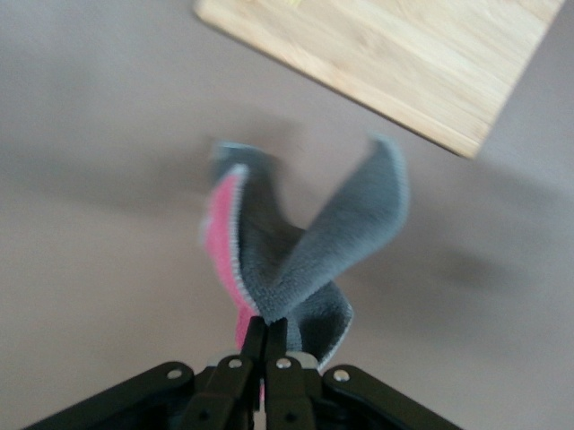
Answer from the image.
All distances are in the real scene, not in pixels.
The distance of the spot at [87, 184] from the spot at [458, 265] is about 45.5 centimeters.
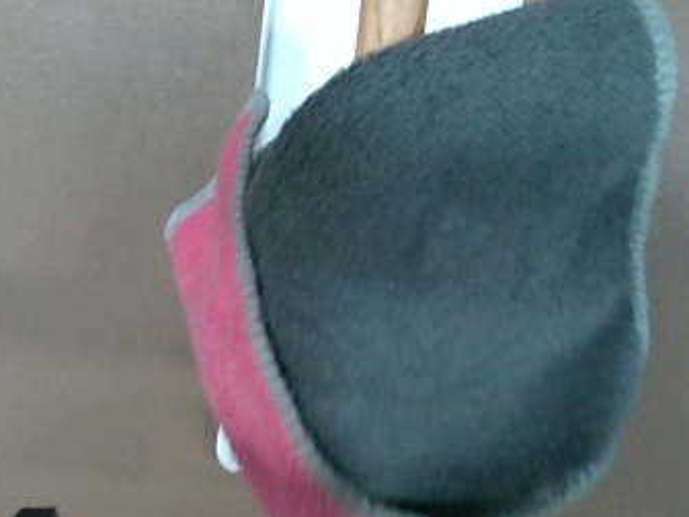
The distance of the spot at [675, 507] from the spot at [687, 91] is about 17.2 centimeters.
